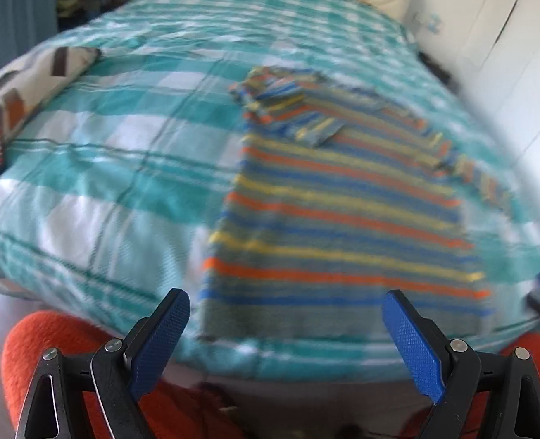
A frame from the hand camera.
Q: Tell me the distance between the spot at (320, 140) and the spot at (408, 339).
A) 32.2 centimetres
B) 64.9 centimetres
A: A
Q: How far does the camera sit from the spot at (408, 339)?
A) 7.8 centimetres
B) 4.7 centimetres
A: A
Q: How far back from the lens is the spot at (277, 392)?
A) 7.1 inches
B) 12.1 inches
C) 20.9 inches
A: C
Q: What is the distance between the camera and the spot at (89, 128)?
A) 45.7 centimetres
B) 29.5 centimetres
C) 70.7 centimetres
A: B
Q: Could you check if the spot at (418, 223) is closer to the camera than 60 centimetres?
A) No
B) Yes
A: B
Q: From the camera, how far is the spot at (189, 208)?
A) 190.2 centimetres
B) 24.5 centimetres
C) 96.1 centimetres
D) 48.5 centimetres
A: B
